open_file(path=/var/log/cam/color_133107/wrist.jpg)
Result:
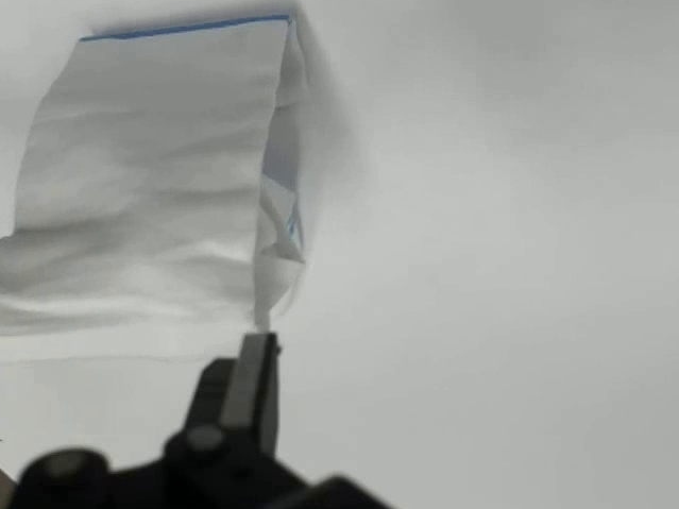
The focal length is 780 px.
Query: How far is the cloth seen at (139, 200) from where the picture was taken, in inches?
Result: 14.9 inches.
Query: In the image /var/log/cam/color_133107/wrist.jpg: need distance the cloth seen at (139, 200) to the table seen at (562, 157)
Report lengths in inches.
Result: 12.7 inches.
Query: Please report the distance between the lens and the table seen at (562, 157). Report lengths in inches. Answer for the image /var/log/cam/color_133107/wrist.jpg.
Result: 22.4 inches.
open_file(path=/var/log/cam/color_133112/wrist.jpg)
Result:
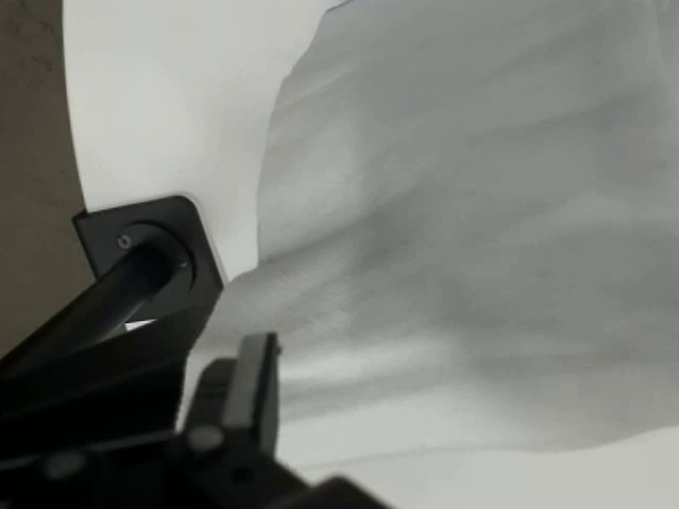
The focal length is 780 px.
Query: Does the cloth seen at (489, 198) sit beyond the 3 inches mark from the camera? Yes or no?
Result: Yes.
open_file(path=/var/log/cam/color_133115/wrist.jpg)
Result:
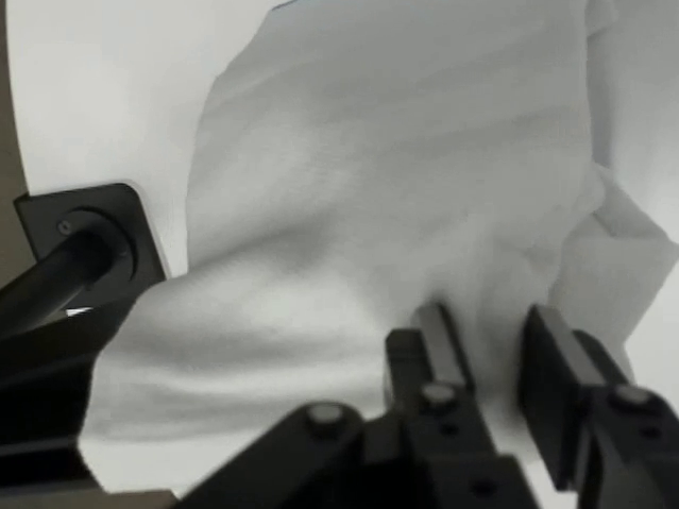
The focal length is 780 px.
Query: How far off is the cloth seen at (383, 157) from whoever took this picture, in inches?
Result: 8.2 inches.
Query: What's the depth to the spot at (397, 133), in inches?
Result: 8.4 inches.
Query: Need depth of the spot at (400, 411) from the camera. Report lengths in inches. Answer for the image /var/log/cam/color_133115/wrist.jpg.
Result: 5.1 inches.
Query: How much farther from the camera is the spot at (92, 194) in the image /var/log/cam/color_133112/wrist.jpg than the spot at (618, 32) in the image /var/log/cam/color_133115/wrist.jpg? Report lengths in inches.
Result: 5.6 inches.
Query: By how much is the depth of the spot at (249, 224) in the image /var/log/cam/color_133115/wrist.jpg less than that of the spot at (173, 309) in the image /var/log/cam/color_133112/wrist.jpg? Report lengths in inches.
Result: 10.5 inches.
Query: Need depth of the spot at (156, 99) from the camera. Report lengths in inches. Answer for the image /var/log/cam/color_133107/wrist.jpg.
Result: 17.4 inches.
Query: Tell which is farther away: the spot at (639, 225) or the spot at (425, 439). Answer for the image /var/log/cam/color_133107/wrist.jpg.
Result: The spot at (425, 439).
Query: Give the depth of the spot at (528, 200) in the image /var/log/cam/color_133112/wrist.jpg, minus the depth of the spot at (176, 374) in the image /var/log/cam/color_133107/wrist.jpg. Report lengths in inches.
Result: -18.6 inches.
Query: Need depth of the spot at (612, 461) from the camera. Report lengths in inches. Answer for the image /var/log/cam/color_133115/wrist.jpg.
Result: 4.4 inches.
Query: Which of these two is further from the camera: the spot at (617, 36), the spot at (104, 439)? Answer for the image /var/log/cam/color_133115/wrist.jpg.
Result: The spot at (617, 36).
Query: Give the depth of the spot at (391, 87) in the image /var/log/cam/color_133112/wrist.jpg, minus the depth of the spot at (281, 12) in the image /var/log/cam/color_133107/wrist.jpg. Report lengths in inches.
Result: -10.5 inches.
